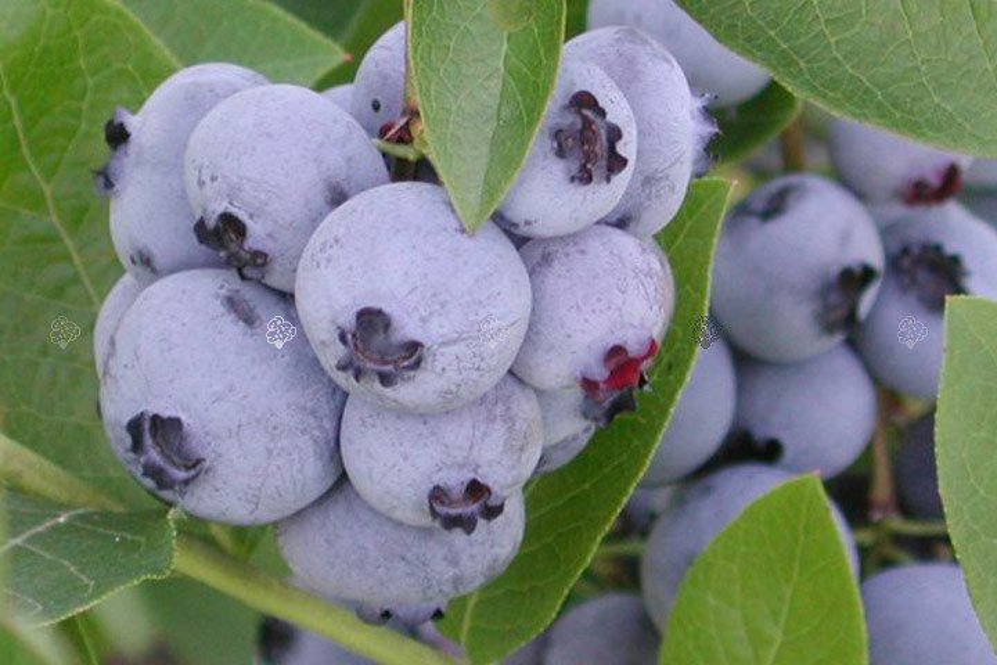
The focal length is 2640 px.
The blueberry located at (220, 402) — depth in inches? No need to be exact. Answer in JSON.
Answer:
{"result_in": 6}
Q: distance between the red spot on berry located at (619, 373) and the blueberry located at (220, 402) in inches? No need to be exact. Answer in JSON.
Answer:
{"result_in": 1}
